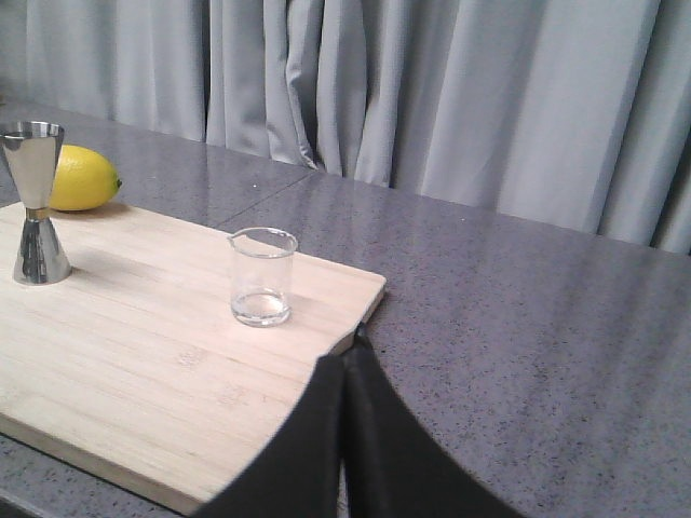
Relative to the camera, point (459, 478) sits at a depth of 6.9 cm.
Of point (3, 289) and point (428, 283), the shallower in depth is point (3, 289).
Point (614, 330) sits 48.8 cm from the camera.
